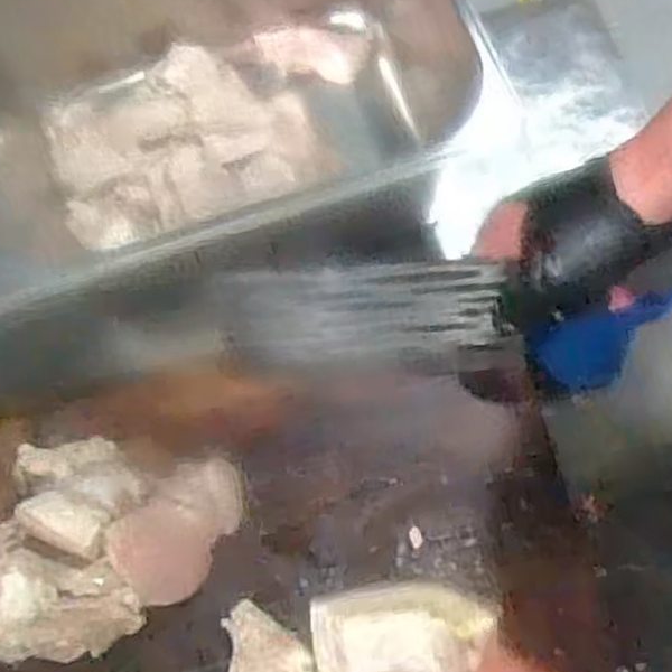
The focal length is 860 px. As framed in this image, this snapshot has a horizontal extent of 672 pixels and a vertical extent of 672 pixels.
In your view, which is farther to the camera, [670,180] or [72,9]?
[72,9]

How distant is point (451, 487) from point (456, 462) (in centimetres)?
1.6

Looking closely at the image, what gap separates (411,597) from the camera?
366 mm

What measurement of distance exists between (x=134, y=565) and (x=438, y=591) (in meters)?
0.18

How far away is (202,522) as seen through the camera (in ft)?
1.64

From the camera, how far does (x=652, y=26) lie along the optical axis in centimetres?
208.9

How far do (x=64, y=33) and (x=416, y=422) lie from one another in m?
0.41

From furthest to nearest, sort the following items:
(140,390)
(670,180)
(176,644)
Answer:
1. (140,390)
2. (176,644)
3. (670,180)

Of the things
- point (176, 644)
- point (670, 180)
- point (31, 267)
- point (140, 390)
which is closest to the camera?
point (670, 180)

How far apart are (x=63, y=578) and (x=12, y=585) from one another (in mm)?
23

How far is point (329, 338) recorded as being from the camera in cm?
54.9

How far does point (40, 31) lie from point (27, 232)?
15.6 centimetres

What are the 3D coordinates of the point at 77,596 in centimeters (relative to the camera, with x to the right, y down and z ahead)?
(-12.8, 13.1, 46.3)

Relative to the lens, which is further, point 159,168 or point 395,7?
point 395,7

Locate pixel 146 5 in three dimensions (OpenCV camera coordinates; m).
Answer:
(-0.149, -0.264, 0.700)

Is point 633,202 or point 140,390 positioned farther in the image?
point 140,390

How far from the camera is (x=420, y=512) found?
1.771ft

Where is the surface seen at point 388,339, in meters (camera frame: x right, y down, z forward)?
(0.034, 0.002, 0.547)

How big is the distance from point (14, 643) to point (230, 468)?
0.14m

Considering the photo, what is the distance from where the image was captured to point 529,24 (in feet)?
2.31

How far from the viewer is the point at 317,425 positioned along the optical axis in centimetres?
55.9

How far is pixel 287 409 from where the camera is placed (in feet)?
1.85

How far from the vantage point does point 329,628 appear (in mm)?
369
